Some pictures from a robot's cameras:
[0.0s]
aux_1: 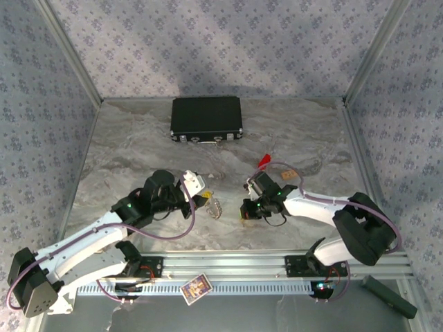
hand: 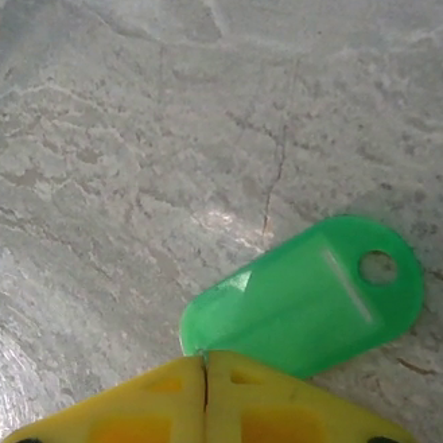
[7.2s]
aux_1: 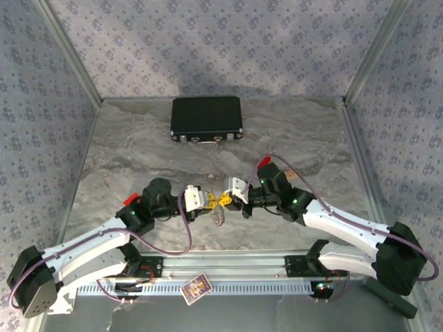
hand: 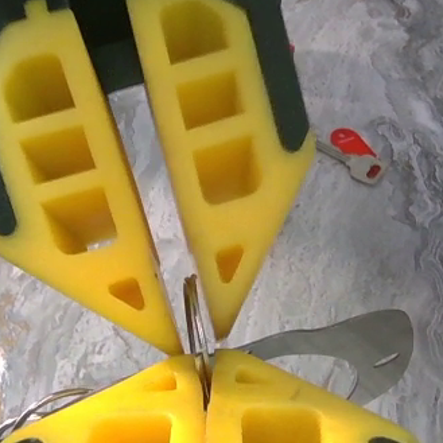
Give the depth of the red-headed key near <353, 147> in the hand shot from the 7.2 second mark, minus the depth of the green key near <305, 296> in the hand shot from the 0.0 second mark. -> 29.4 cm
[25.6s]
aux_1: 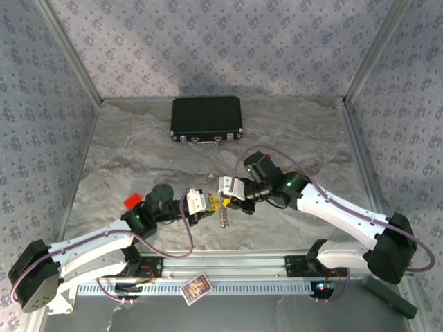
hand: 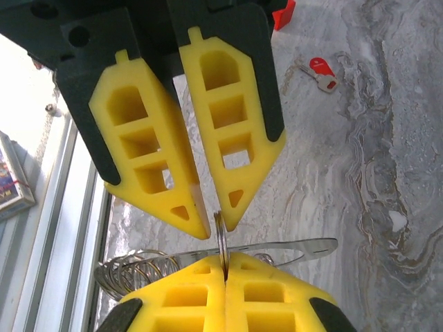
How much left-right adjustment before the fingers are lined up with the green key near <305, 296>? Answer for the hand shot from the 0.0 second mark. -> 1.7 cm right
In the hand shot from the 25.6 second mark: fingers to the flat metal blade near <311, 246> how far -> approx. 18.9 cm
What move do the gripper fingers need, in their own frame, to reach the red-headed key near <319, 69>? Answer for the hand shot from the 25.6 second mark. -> 12.4 cm right, then 3.8 cm up, then 29.2 cm forward
